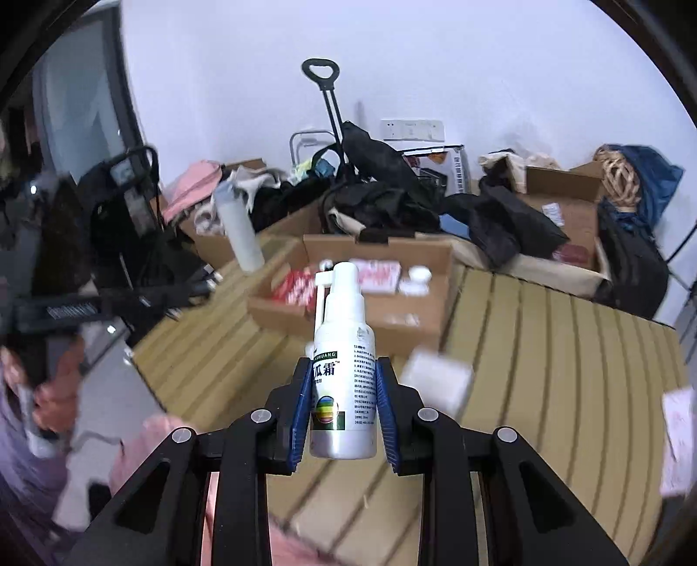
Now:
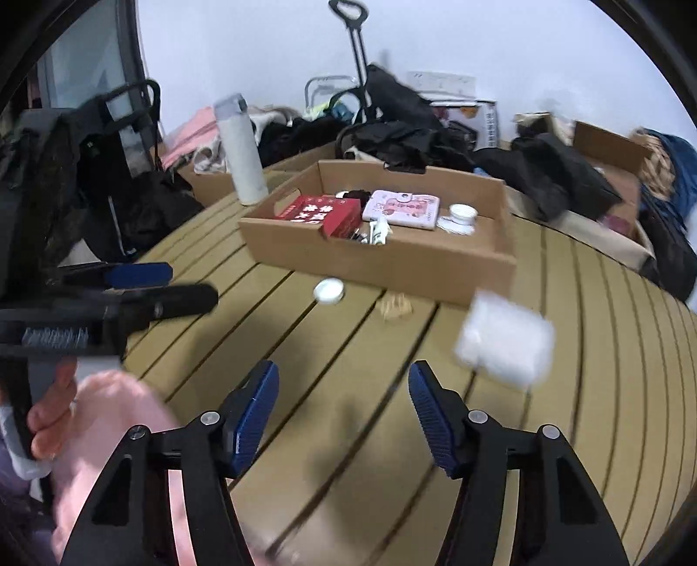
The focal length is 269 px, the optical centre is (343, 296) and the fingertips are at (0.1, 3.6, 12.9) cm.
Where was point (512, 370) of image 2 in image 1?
[440, 402]
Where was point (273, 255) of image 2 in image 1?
[273, 325]
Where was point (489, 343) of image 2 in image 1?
[421, 386]
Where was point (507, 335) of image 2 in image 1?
[435, 380]
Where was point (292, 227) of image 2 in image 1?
[286, 312]
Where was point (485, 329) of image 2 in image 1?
[418, 377]
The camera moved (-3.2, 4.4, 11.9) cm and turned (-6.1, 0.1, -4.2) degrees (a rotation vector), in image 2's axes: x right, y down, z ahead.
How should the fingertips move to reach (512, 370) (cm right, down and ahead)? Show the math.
In image 1: (440, 402)
Lens distortion: too large to triangulate
Depth ≈ 17.5 cm
Right of the camera ≈ 13.2 cm
Down from the camera ≈ 5.8 cm
From the fingertips = (right, down, depth) - fingertips = (13.2, 5.8, 17.5) - (0.1, 3.6, 12.9) = (13.1, 2.2, 4.6) cm
Would the fingertips close on that exact spot? no
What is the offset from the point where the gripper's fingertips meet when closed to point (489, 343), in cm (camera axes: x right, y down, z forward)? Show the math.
In image 1: (421, 386)
Lens distortion: too large to triangulate
Depth ≈ 18.5 cm
Right of the camera ≈ 11.3 cm
Down from the camera ≈ 3.7 cm
From the fingertips = (right, down, depth) - fingertips = (11.3, 3.7, 18.5) - (0.1, 3.6, 12.9) = (11.2, 0.1, 5.6) cm
Would the fingertips close on that exact spot? no
